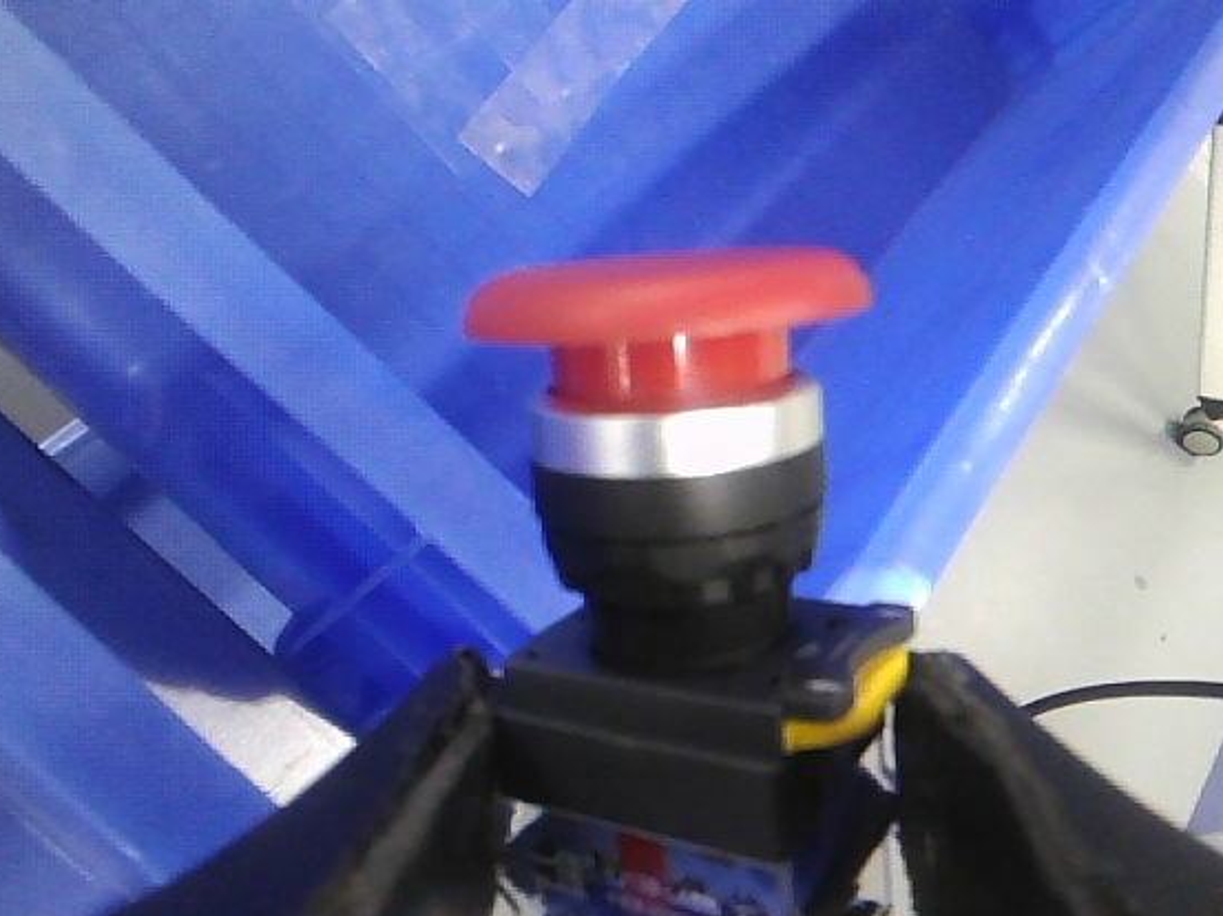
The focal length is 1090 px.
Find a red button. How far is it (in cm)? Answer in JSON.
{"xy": [655, 332], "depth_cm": 9.6}
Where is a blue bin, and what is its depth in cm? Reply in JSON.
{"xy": [253, 200], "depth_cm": 31.3}
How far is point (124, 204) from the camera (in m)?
0.147
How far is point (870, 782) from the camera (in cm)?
11.6
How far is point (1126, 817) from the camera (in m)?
0.085
